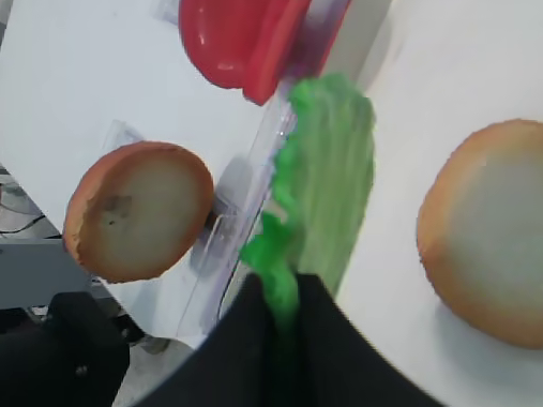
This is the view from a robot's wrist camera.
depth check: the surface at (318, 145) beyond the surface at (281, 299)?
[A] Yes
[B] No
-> A
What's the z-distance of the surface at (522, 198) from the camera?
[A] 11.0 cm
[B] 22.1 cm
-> B
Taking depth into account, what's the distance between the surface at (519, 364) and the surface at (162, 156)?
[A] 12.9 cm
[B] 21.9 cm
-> B
